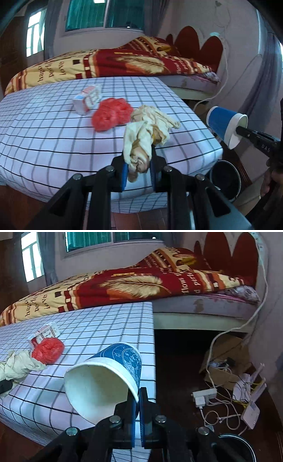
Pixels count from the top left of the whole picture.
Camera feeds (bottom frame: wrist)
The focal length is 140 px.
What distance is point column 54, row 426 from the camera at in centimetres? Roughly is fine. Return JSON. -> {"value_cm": 17}
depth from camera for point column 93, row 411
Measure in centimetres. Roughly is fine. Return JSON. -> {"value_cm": 12}
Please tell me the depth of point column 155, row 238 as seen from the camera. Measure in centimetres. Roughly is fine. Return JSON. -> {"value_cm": 160}
